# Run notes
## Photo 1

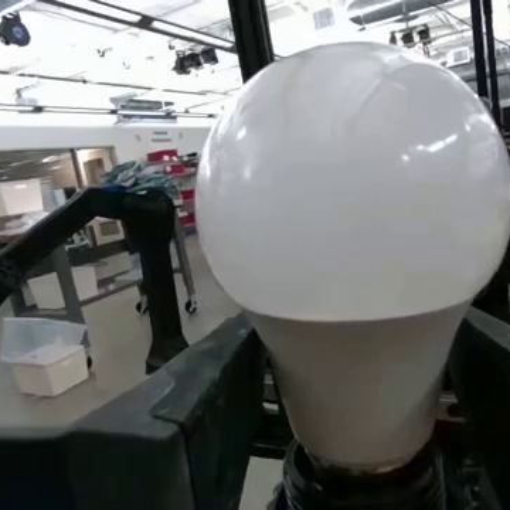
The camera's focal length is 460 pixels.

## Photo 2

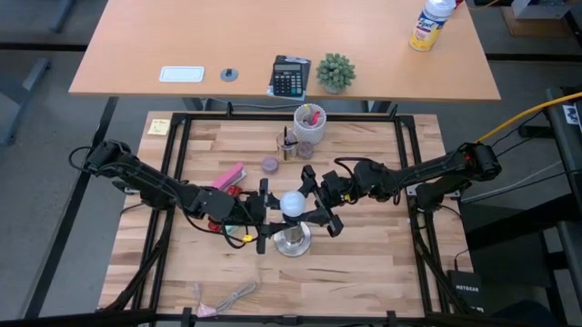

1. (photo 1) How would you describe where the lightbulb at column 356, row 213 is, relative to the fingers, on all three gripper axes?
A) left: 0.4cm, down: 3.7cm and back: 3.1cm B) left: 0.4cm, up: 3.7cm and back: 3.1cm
B)
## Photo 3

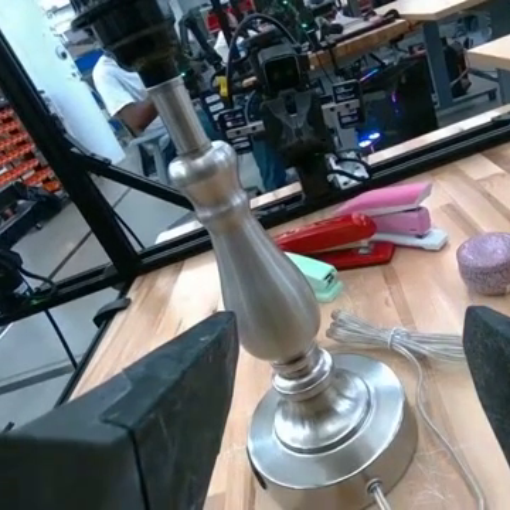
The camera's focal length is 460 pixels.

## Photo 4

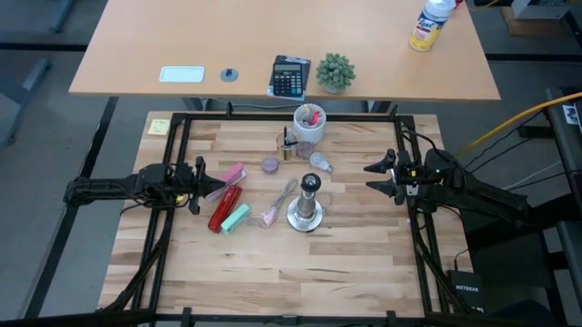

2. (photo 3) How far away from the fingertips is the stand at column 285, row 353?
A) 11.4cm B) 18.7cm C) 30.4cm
B)
